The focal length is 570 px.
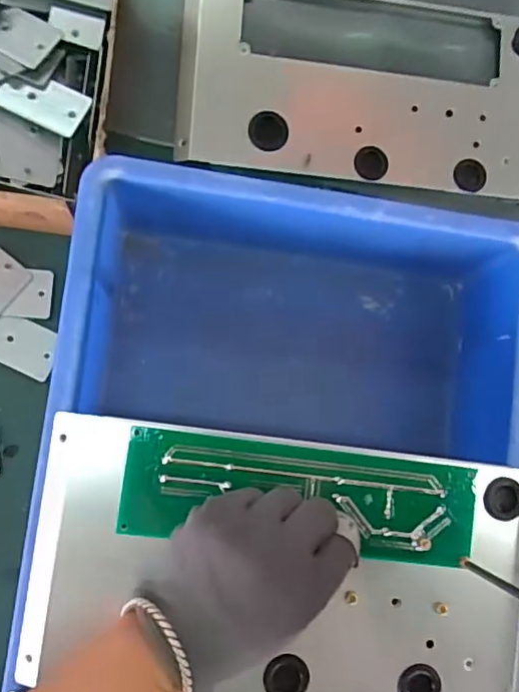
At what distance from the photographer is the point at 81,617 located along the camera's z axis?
0.292 meters

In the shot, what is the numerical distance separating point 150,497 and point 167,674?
89 millimetres

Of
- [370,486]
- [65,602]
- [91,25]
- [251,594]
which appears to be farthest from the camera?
[91,25]

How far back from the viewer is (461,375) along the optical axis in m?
0.418

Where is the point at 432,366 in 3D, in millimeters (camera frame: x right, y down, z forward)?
(132, 16, 436)

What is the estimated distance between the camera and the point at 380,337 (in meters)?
0.433

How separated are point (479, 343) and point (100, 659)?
12.43 inches

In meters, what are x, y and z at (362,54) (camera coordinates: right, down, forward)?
(0.082, -0.231, 0.471)

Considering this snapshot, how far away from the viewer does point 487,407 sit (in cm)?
37.4

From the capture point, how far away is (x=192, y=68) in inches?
17.10

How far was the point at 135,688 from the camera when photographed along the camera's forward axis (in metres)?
0.249

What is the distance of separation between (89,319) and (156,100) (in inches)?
7.83

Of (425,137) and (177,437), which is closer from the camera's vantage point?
(177,437)

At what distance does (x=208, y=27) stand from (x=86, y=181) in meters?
0.187

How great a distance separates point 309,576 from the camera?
0.833ft

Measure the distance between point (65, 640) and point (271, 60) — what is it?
0.416 metres

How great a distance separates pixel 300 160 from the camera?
1.417 ft

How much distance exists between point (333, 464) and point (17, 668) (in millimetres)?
205

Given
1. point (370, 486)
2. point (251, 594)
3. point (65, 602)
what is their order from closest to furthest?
point (251, 594) → point (65, 602) → point (370, 486)

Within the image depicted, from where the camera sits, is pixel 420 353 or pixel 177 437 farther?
pixel 420 353

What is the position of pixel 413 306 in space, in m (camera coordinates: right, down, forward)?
(0.117, -0.029, 0.435)

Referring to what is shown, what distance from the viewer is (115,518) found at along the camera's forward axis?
0.302 m

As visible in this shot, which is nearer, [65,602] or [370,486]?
[65,602]
